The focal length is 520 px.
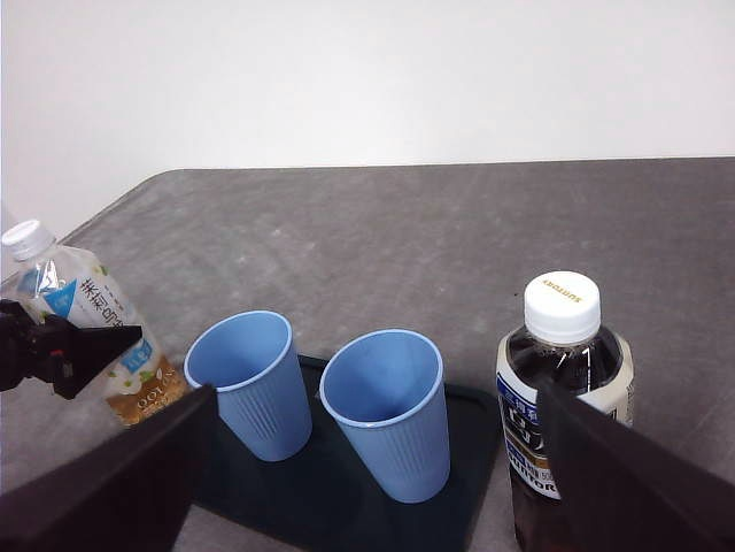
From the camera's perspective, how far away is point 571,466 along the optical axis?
0.103 meters

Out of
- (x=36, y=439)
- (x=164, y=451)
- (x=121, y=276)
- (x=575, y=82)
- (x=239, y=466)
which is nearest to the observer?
(x=164, y=451)

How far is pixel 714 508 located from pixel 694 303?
0.465 metres

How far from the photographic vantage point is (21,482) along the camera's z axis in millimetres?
478

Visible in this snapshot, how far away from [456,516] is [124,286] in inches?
21.82

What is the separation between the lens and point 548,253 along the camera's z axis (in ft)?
1.874

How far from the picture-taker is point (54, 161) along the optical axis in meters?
1.120

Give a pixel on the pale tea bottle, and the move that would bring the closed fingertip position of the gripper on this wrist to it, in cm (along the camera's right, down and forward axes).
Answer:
(98,322), offset (-22.5, 0.9, 29.6)

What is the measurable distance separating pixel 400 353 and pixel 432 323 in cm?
15.4

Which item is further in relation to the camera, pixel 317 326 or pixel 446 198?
pixel 446 198

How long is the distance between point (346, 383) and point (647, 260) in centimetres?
34.9

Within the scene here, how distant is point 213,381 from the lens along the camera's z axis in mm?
402

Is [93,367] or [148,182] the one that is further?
[148,182]

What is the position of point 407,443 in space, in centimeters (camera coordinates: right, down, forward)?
(1.9, 10.5, 32.3)

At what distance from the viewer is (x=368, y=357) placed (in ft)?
1.238

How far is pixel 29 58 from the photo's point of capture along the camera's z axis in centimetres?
95.2

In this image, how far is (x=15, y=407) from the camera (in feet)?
1.852

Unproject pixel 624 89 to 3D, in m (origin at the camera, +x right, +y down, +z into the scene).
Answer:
(0.303, -0.227, 0.637)
